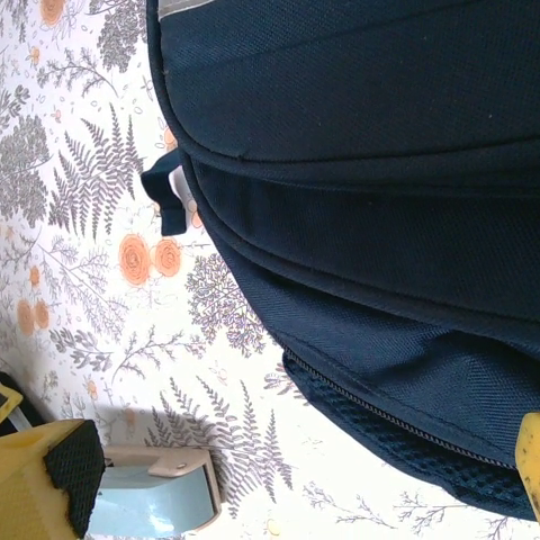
Q1. In the wrist camera image, does the bag located at <423, 191> need to be moved right or left to be at the case located at <153, 501>?
A1. left

Q2. Taking the bag located at <423, 191> as the reference, is the case located at <153, 501> farther or closer from the camera's point of view?
A2. farther

Q3. In the image, going from the case located at <153, 501> to the bag located at <423, 191>, is the direction up or down?
A3. up

